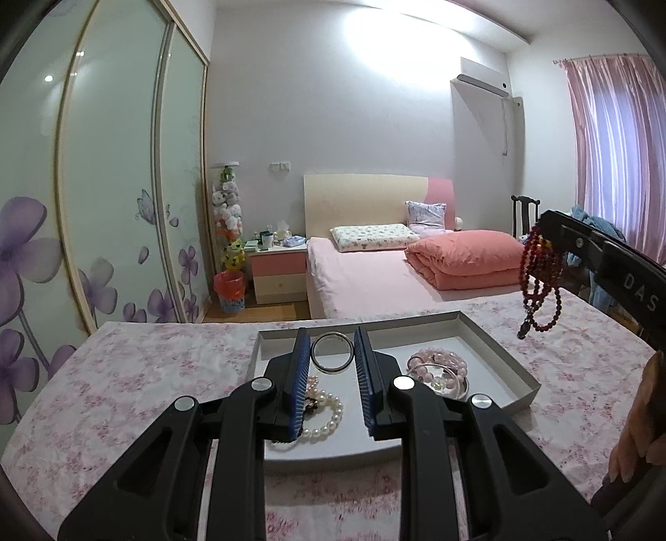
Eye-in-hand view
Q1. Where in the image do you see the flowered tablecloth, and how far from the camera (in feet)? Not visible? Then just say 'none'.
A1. (125,374), 1 foot

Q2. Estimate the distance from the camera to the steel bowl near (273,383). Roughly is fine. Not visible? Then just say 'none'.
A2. none

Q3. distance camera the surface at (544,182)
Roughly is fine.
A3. 7 feet

